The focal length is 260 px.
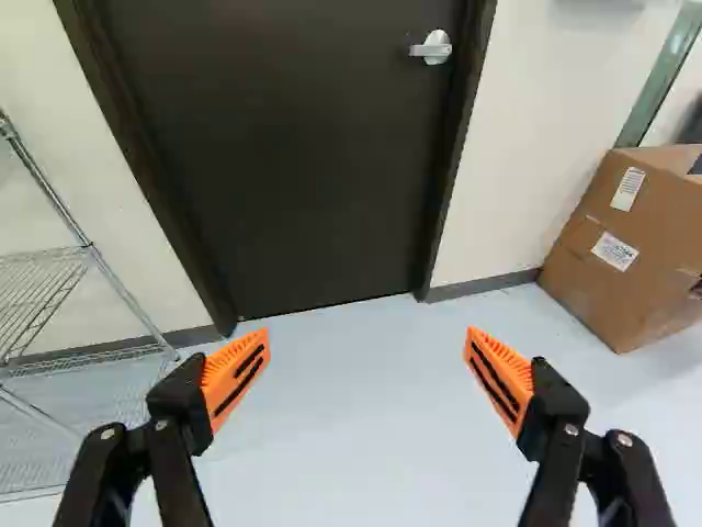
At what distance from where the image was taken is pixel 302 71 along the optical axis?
71.5 centimetres

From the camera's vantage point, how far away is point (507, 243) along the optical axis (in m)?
1.241

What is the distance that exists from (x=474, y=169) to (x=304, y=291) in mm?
861

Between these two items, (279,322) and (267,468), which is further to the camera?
(279,322)

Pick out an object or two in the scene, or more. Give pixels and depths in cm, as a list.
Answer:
- closed door (285, 165): 86.1 cm
- cardboard box (599, 292): 114.4 cm

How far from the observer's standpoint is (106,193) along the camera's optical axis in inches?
30.71

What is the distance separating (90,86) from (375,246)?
0.953 meters

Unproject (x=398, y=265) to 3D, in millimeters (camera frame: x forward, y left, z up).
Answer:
(1248, -188, 46)

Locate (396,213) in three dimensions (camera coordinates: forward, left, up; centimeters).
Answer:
(107.0, -15.2, 25.0)

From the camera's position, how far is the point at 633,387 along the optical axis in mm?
1010

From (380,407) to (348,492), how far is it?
25.7 cm

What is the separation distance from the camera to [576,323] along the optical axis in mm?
1239

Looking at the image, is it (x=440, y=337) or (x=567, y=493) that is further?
(x=440, y=337)

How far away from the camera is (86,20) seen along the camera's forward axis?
0.538m

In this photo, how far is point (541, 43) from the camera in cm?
76.8

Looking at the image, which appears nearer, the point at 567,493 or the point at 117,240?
the point at 567,493

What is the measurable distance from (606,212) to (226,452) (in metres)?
1.682

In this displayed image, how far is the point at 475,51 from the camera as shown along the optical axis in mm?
704
